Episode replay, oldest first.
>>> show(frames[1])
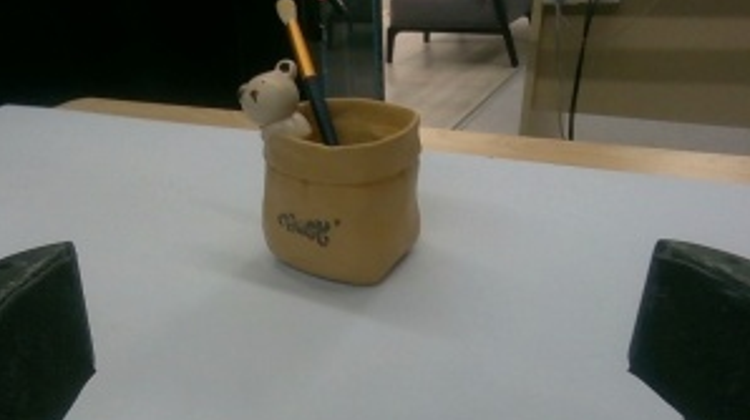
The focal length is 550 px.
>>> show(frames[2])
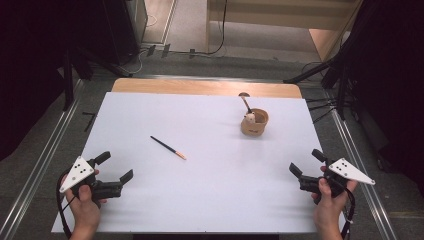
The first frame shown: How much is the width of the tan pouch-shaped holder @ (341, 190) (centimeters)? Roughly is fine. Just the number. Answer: 8
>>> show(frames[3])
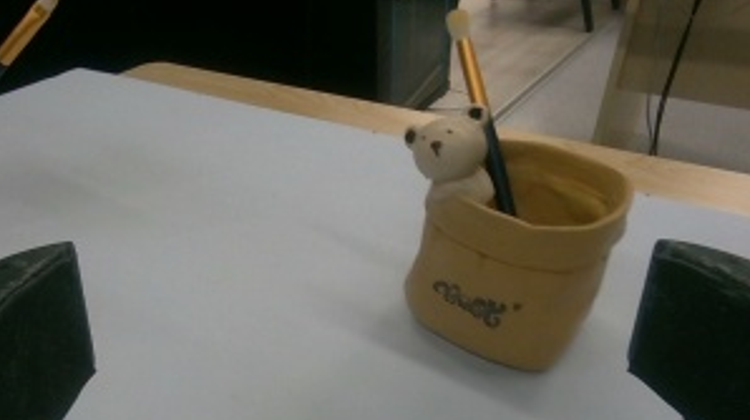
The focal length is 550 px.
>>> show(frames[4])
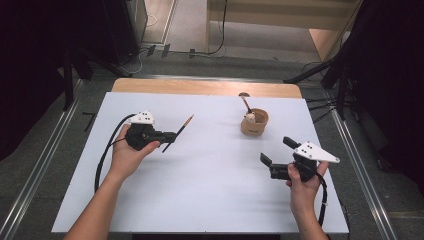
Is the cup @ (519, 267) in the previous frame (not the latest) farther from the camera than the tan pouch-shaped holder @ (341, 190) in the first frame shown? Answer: no
